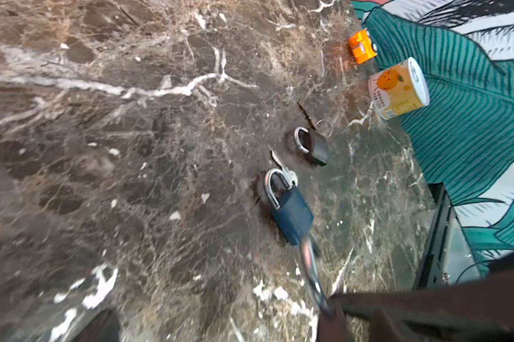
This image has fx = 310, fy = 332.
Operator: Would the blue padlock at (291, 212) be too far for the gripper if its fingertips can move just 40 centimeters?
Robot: no
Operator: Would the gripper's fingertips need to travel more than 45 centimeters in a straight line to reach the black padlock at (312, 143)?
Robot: no
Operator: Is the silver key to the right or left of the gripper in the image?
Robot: right
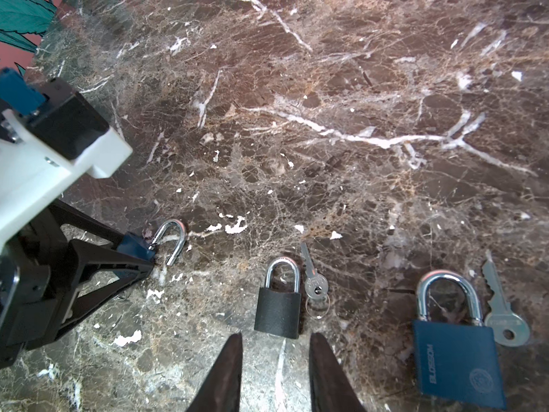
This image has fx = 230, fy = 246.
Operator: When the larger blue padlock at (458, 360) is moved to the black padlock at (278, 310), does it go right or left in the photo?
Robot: left
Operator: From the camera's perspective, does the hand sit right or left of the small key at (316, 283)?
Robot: left
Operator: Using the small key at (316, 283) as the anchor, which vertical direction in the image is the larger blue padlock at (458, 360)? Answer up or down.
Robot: down
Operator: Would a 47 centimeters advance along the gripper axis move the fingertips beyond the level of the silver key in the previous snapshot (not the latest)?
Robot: yes
